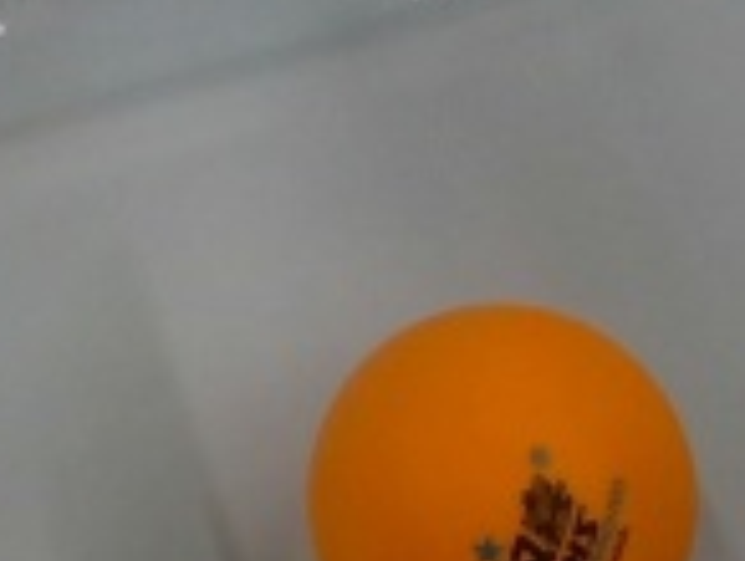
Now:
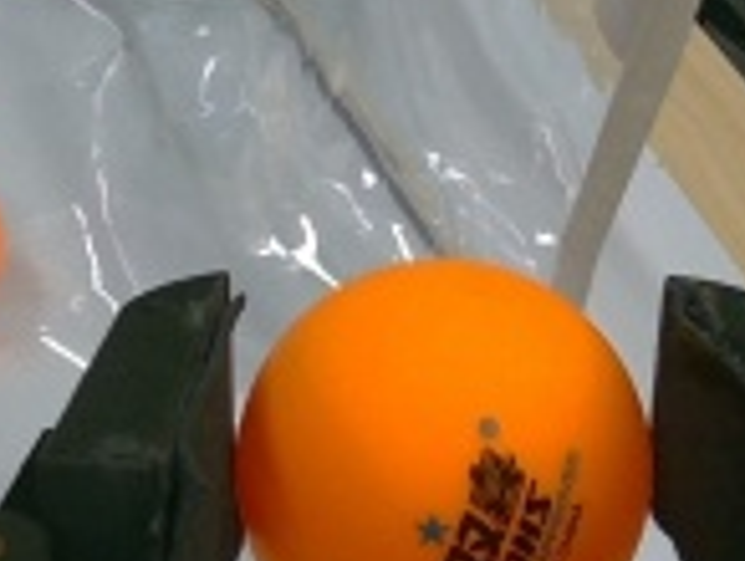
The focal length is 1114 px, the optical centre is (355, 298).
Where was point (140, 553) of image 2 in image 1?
on the gripper
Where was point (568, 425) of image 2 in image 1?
moved
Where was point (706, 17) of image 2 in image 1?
out of view
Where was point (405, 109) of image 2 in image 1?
out of view
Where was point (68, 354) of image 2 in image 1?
out of view
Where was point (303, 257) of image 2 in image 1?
out of view
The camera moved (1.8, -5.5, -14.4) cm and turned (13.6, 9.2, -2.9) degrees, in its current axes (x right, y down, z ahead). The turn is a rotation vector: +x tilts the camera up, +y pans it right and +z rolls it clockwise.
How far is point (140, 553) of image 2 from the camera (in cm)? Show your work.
In image 1: it moves with the camera, so can't triangulate
Estimated depth ≈ 7.0 cm
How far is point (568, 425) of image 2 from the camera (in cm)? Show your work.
In image 1: it moved, so can't triangulate
Estimated depth ≈ 7.8 cm
